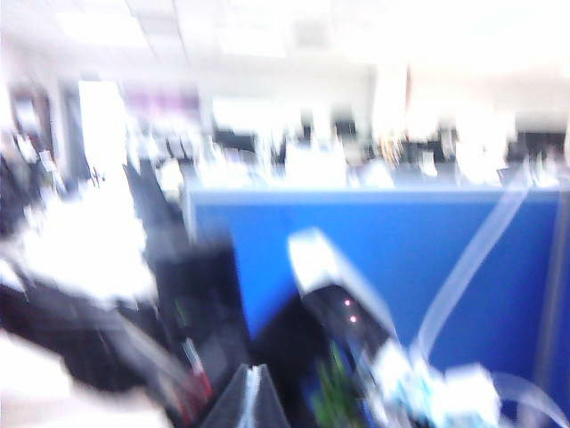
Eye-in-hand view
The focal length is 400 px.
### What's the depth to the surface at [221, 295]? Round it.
0.3 metres

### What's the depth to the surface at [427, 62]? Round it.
4.9 metres

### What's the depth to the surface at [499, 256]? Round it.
0.6 metres

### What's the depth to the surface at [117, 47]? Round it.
5.0 metres

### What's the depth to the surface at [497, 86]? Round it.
4.8 metres

